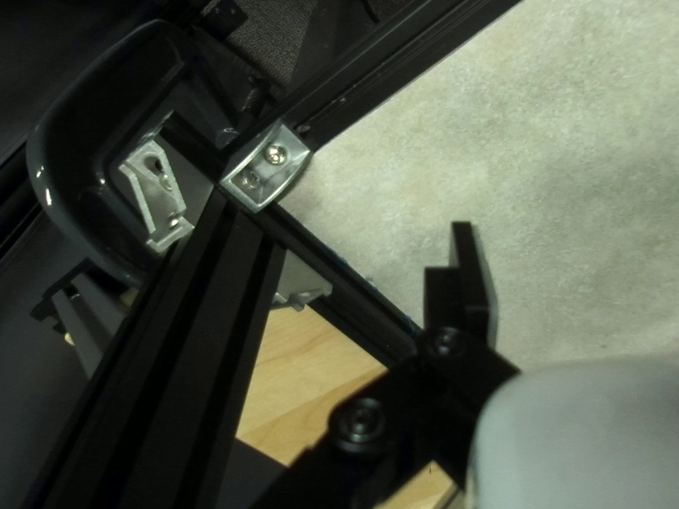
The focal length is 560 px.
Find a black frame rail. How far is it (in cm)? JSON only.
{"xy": [402, 48], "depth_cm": 20.7}
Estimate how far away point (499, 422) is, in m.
0.075
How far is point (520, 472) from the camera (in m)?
0.068
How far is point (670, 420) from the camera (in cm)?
7.1
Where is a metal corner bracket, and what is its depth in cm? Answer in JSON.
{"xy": [268, 166], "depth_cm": 22.7}
